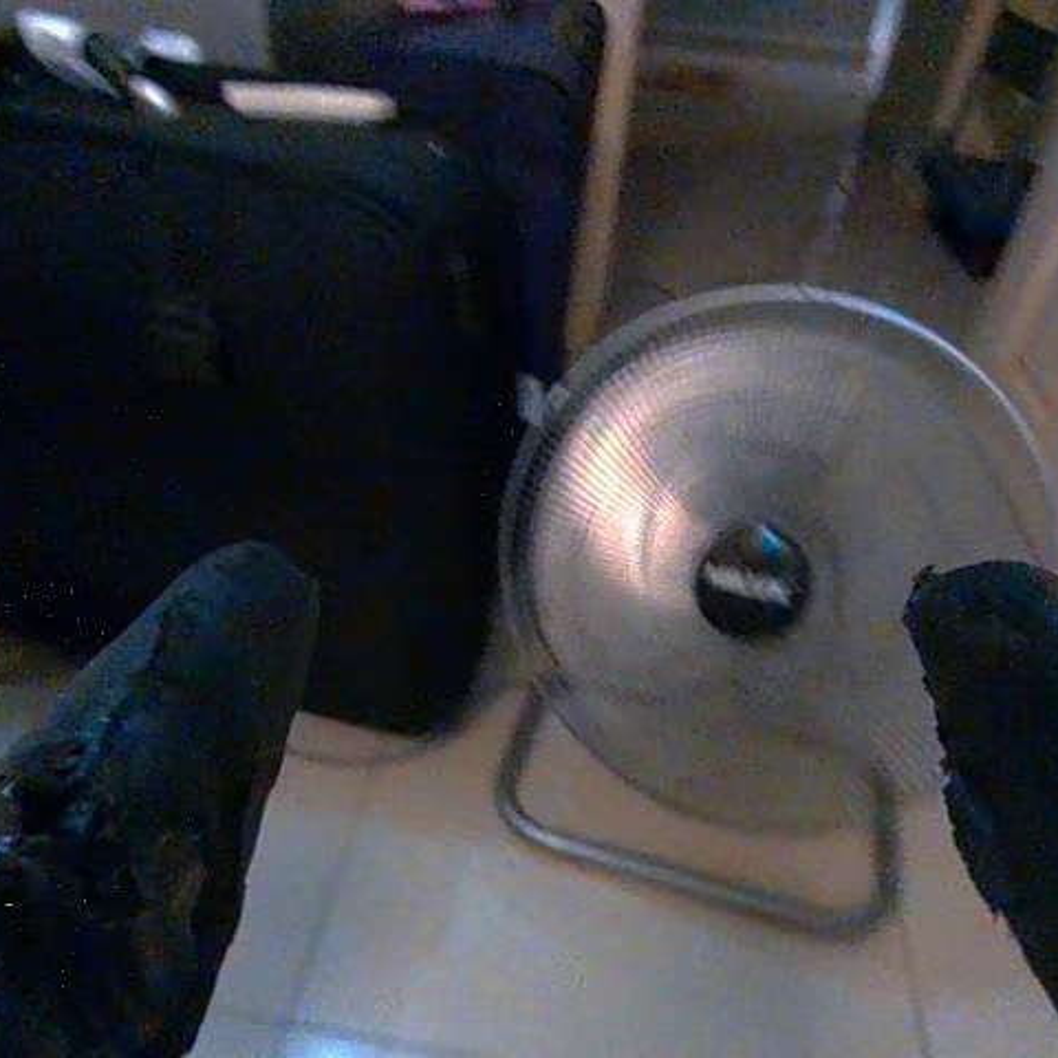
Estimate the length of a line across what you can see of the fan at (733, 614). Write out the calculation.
Actual size: about 56.3 cm
Edge pixels: (615, 869), (877, 307)
Size in the image = sqrt((877 - 615)^2 + (869 - 307)^2) = 620 px
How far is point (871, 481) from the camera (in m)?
0.70
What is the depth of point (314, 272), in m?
0.64
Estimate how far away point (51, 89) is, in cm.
69.5
